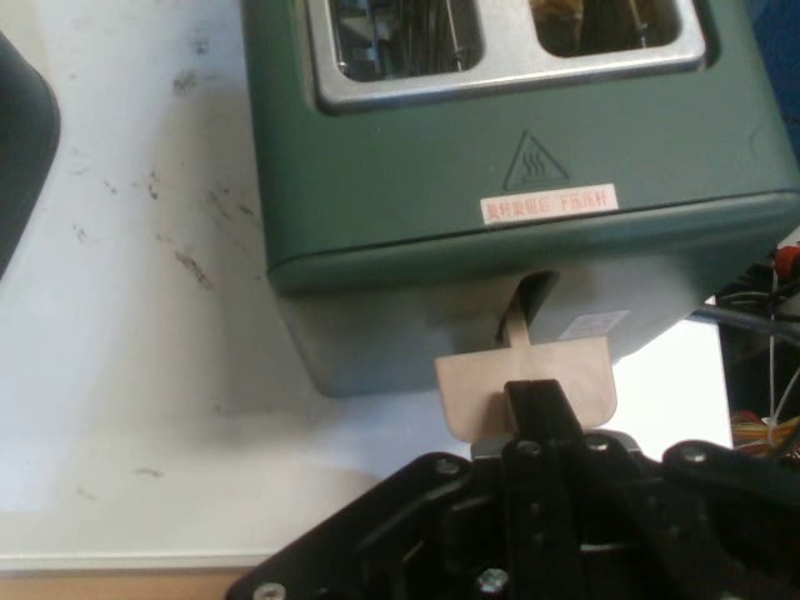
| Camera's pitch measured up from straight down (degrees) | 17 degrees |
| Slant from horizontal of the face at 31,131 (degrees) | 84 degrees |
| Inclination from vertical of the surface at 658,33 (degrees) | 9 degrees |
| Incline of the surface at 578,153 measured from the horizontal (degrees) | 1 degree |
